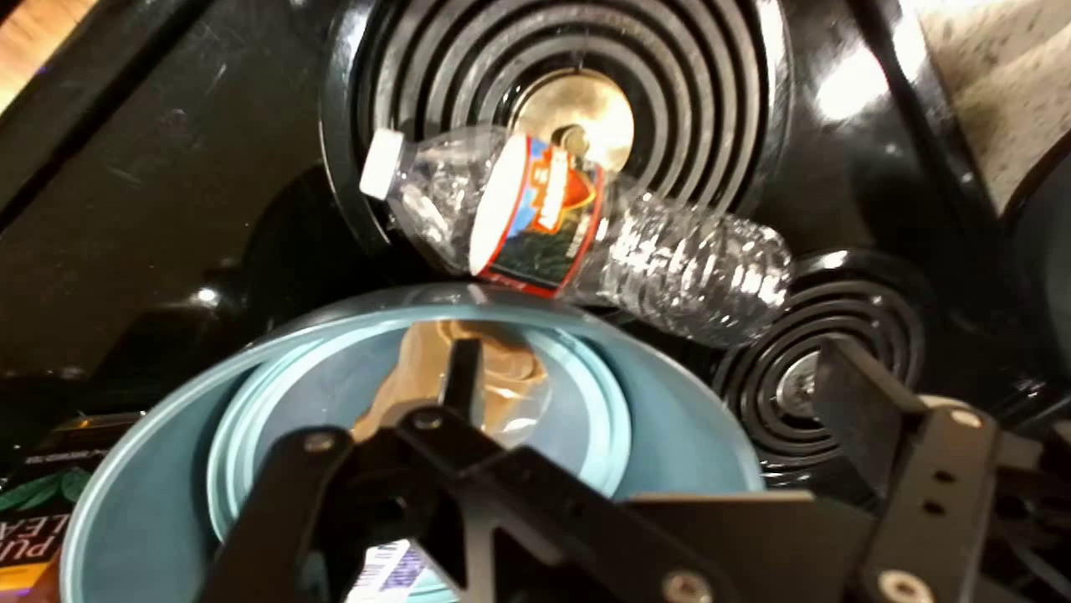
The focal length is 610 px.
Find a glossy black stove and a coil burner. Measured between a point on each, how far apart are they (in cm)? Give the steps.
Glossy black stove: at (180, 237), depth ≈ 30.2 cm
Coil burner: at (626, 78), depth ≈ 30.2 cm
Offset in the image plane ≈ 23.3 cm
Depth offset = 30.2 - 30.2 = 0.0 cm
Straight-line distance = sqrt(offset in the image plane^2 + depth offset^2) = sqrt(23.3^2 + 0.0^2) = 23.3 cm
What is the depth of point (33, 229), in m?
0.289
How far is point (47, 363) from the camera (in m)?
0.322
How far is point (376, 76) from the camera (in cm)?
27.9
